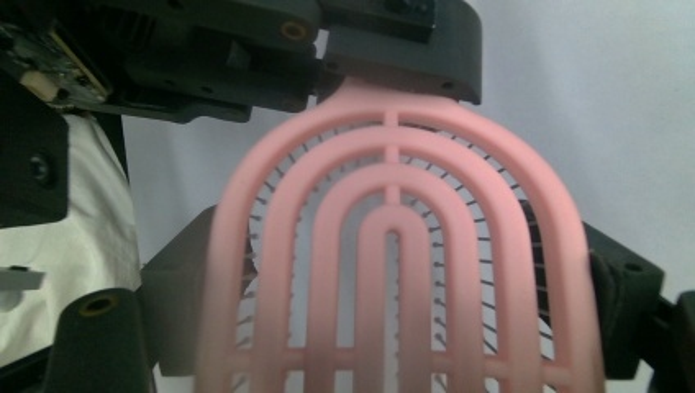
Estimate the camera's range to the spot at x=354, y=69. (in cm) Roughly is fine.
7
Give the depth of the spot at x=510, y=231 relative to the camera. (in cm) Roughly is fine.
7
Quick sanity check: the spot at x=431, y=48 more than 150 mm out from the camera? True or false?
False
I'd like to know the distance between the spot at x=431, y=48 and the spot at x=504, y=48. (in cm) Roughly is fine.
12
